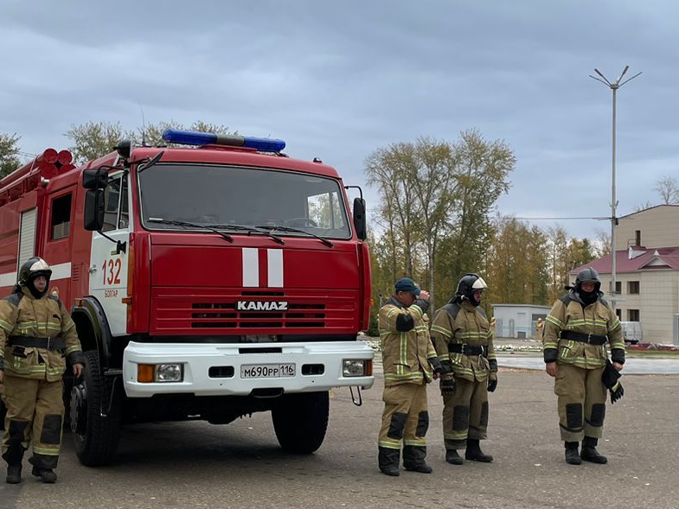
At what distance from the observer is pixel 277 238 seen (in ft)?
31.4

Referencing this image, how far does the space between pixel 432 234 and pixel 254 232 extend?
58.4 m

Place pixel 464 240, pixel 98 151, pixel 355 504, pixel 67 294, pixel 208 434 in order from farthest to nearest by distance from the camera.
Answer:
pixel 464 240 > pixel 98 151 > pixel 208 434 > pixel 67 294 > pixel 355 504

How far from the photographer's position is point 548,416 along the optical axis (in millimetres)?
16015

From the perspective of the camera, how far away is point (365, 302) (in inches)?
395

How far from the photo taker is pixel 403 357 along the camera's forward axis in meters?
9.78

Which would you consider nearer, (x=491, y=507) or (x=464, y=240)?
(x=491, y=507)

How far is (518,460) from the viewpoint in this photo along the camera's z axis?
11208 mm

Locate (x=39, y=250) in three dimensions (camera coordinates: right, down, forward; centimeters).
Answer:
(-313, -4, 1154)

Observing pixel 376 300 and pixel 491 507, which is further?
pixel 376 300

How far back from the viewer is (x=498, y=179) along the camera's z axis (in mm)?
67134

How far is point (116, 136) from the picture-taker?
160ft

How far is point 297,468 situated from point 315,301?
1.67 metres

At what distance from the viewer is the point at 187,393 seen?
892 centimetres

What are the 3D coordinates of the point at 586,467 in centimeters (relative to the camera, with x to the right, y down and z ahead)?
(235, 203, 1073)

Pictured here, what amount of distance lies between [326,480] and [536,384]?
47.8 feet

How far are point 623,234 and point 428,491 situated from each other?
68178 mm

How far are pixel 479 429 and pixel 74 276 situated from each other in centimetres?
421

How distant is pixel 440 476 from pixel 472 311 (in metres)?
1.81

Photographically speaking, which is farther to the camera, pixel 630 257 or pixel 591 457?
pixel 630 257

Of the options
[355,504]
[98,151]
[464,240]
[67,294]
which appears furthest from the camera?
[464,240]

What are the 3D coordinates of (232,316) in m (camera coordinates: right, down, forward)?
(-0.89, 0.52, 9.25)

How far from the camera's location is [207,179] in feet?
31.7
